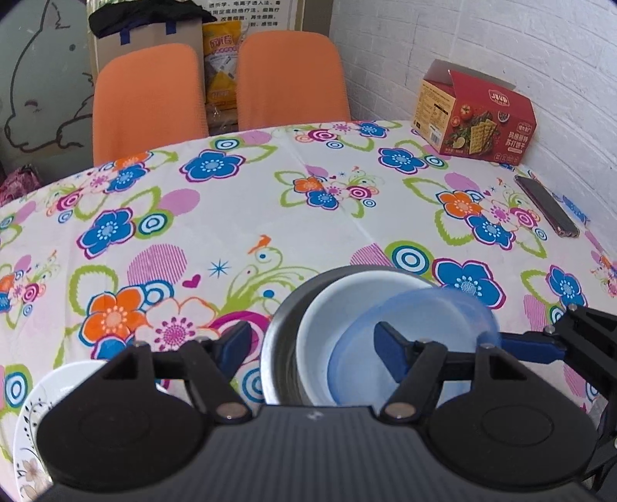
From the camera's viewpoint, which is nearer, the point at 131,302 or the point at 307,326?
the point at 307,326

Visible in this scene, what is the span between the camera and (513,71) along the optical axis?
1.413 ft

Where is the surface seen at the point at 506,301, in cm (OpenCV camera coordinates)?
(19.6, 4.6, 25.2)

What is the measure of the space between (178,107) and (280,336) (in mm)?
777

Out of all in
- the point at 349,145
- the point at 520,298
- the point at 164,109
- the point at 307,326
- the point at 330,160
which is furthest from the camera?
the point at 164,109

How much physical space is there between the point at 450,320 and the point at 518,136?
1.689 ft

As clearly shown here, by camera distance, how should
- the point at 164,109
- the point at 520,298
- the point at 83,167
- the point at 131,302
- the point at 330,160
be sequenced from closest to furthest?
the point at 131,302 < the point at 520,298 < the point at 330,160 < the point at 164,109 < the point at 83,167

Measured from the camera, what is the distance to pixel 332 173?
372 mm

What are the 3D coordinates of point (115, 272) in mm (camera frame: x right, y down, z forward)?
(-199, 15, 231)

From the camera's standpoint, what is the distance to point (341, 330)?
0.193 metres

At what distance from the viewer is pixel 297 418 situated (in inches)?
2.29

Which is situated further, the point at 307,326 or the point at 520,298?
the point at 520,298

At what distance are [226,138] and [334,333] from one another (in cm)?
37.6

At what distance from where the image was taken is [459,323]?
14.6 centimetres

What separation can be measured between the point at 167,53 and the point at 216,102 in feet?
1.401

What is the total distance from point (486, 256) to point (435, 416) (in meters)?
0.294

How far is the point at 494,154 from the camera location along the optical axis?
467mm

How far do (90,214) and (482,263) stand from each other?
1.586 ft

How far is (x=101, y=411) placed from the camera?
4.8cm

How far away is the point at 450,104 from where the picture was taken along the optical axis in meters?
0.395

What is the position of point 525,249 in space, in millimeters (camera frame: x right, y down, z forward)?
(276, -11, 313)

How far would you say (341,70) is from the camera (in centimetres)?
82.8

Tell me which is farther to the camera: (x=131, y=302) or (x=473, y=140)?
(x=473, y=140)
